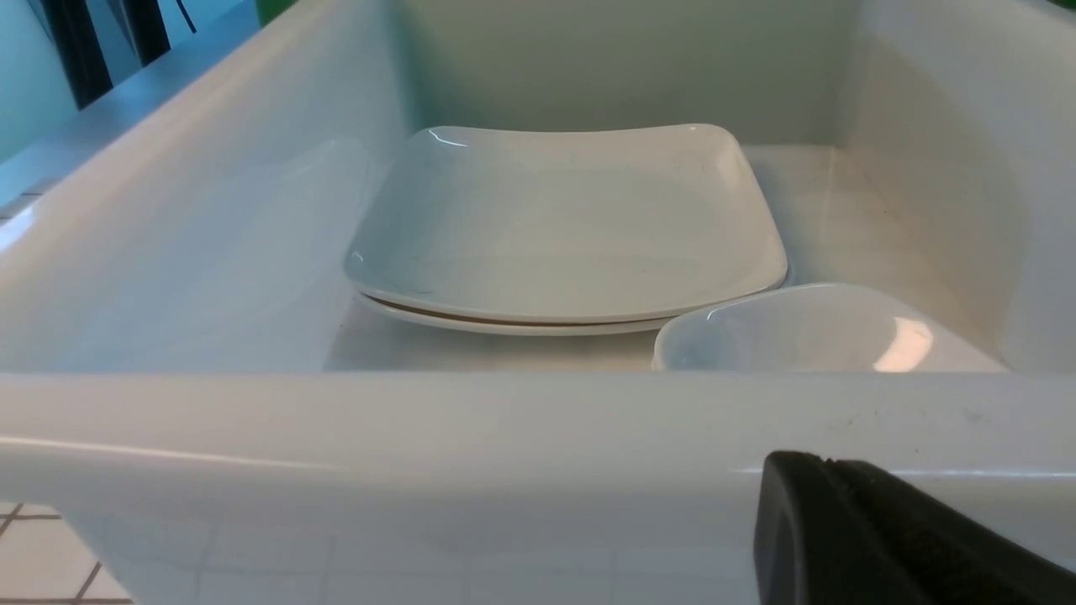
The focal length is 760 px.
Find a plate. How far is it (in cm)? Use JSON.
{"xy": [543, 228], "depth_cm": 47.1}
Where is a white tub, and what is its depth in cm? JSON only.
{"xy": [266, 473], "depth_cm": 12.5}
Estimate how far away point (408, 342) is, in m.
0.393
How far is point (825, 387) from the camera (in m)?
0.137
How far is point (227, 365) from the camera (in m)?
0.289
